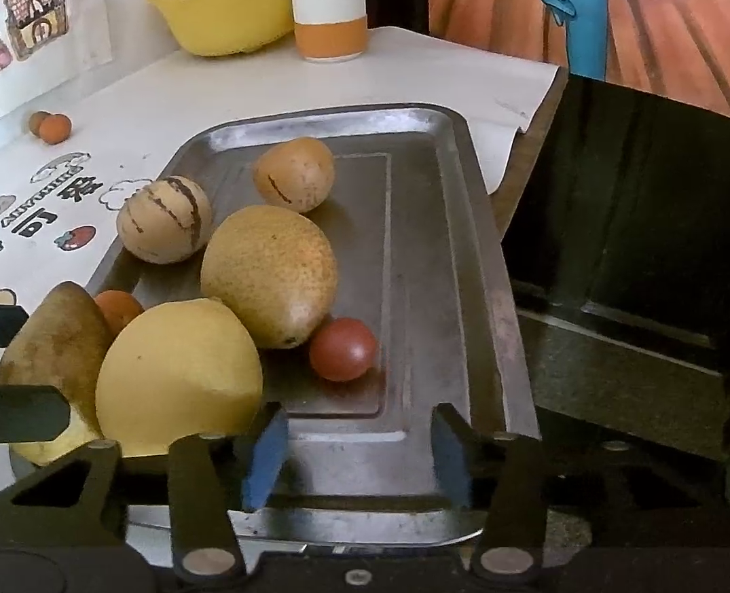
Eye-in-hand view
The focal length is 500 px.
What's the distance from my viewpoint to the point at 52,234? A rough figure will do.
about 298 mm

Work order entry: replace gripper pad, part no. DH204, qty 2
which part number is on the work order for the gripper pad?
The part number is DH204.

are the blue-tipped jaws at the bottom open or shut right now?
The blue-tipped jaws are open.

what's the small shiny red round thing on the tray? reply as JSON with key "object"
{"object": "cherry tomato"}

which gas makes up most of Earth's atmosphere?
Nitrogen

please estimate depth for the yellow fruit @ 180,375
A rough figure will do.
about 142 mm

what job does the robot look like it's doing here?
It looks like it's picking up or placing fruit on a metal tray.

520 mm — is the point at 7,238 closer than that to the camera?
yes

